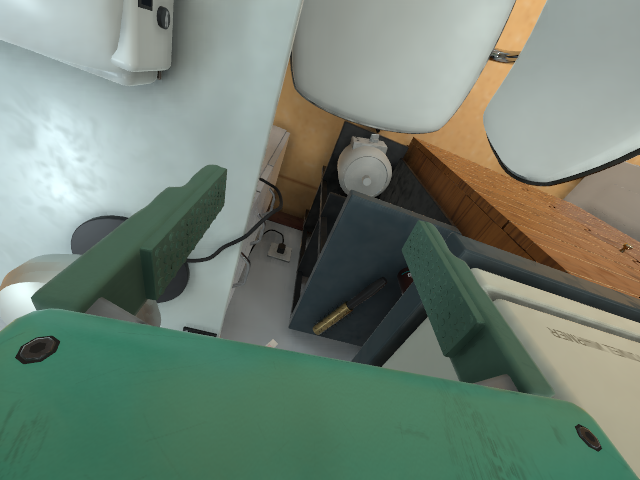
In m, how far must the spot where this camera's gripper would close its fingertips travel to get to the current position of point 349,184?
0.720

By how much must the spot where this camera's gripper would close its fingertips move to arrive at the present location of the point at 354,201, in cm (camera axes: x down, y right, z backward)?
(-5.6, 6.2, -33.7)

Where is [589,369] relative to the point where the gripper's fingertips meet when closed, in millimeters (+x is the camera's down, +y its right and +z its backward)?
(94, 164, -16)

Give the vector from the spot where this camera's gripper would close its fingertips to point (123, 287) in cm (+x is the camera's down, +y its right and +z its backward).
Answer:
(2.8, -5.4, 7.4)

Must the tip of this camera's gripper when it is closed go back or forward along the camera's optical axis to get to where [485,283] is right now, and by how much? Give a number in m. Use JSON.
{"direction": "forward", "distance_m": 0.064}

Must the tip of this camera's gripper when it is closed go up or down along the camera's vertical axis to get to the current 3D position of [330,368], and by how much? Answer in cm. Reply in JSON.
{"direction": "down", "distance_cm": 3.8}

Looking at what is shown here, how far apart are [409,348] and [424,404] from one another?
0.252m

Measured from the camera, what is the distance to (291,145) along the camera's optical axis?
3.484ft

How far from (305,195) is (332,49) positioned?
0.718 m

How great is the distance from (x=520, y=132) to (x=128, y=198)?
1.924 feet

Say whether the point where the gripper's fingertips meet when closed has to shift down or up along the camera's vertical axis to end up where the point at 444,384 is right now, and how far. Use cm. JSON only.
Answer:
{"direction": "down", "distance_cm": 4.3}

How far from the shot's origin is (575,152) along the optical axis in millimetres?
336

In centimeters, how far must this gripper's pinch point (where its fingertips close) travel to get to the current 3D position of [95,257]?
10.0

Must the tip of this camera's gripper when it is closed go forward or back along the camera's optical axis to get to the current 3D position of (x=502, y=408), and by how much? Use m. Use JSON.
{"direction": "back", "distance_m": 0.096}

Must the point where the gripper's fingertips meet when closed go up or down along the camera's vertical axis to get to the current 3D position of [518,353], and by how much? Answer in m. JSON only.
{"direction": "down", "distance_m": 0.050}

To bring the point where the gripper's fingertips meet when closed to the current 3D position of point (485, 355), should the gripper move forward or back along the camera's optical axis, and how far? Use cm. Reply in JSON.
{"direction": "back", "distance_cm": 5.8}

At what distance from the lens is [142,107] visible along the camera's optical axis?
301 millimetres

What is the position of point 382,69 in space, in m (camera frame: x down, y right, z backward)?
(-0.326, 0.120, -0.503)

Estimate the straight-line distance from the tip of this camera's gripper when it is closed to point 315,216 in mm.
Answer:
919

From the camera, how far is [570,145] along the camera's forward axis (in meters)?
0.343
